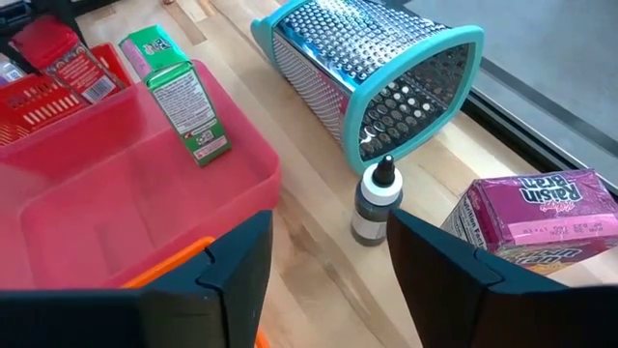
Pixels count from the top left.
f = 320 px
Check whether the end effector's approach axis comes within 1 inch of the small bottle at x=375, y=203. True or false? False.
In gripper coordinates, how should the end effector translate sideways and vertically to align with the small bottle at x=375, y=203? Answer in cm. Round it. Shift 4 centimetres to the right and 4 centimetres down.
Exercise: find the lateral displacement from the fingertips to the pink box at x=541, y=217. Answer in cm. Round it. 11 centimetres to the right, roughly.
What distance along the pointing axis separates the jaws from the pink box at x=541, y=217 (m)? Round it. The pink box at x=541, y=217: 0.05 metres.
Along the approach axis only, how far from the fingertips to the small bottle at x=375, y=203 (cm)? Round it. Still 10 centimetres.
